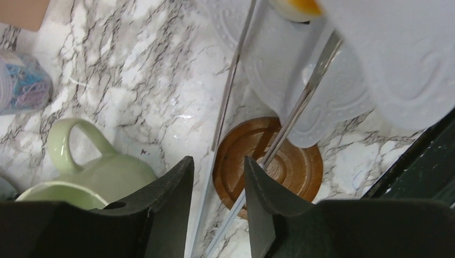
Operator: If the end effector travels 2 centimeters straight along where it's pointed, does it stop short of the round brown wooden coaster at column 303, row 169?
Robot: Yes
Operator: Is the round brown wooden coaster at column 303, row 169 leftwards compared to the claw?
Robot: No
